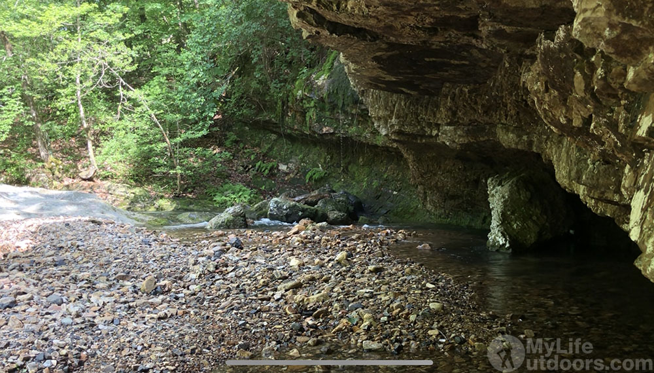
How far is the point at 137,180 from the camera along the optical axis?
1877 centimetres

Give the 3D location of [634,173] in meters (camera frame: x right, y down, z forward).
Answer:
(2.66, -0.12, 3.90)

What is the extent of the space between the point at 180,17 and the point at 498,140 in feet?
53.8

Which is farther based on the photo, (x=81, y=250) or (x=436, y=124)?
(x=436, y=124)

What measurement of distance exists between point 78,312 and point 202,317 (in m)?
1.47

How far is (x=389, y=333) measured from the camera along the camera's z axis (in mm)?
4852

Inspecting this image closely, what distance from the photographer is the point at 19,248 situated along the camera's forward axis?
855 centimetres

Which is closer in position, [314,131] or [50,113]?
[314,131]

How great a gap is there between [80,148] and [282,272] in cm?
1720

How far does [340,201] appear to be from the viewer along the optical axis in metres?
14.5

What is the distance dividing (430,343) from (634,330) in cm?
219

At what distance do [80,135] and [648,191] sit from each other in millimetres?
22524

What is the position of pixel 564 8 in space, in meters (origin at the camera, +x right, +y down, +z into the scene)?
(2.16, -1.62, 4.11)

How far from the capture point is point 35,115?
1883 centimetres

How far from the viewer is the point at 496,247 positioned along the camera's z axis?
932 centimetres

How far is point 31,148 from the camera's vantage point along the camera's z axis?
64.3 feet

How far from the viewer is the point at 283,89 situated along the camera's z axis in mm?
19250

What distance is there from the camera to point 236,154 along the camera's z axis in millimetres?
21094

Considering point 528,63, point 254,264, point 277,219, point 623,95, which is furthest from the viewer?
point 277,219

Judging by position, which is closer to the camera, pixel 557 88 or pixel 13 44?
pixel 557 88

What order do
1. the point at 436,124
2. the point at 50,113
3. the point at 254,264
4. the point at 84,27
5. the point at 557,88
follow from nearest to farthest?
the point at 557,88 < the point at 254,264 < the point at 436,124 < the point at 84,27 < the point at 50,113

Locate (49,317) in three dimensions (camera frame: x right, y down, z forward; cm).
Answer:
(-323, 153, 525)

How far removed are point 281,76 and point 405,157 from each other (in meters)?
8.14
